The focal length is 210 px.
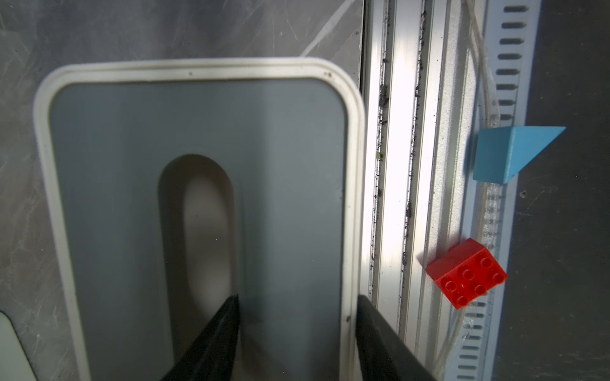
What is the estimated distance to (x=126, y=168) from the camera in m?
0.077

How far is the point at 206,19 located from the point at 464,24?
0.213 metres

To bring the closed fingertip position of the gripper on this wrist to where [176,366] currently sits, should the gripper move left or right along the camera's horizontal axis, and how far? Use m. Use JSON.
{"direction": "left", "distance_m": 0.034}

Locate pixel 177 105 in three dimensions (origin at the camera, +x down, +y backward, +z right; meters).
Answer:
(-0.027, -0.074, -0.042)

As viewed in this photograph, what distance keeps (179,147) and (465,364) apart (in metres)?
0.306

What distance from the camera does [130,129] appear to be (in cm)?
7.6

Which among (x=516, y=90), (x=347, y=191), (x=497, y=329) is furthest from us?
(x=497, y=329)

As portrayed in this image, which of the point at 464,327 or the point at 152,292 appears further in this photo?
the point at 464,327

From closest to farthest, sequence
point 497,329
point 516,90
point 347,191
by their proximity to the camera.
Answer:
point 347,191
point 516,90
point 497,329

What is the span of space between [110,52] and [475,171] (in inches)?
13.24

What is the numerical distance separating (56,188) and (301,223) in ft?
0.301

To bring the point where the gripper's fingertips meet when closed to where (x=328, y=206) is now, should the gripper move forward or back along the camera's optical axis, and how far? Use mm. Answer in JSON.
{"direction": "back", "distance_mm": 21}

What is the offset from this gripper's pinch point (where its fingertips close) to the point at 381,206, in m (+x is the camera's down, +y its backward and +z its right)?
(-0.034, -0.103, 0.077)

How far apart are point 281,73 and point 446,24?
0.185 meters

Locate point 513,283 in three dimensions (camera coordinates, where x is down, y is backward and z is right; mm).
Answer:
(84, -197, 200)

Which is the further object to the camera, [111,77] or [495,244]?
[495,244]

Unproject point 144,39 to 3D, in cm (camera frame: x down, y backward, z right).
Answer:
(-12.3, -18.9, -13.7)

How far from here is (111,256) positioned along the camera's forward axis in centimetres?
8.2

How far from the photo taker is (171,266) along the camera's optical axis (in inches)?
3.26

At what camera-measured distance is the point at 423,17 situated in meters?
0.174

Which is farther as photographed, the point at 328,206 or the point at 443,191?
the point at 443,191

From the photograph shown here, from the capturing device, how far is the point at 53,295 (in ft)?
0.765

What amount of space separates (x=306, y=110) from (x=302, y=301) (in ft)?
0.210

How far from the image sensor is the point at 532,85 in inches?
6.85

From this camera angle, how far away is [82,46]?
0.193 metres

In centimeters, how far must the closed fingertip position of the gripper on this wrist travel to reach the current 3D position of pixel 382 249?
13.4

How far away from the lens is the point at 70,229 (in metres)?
0.081
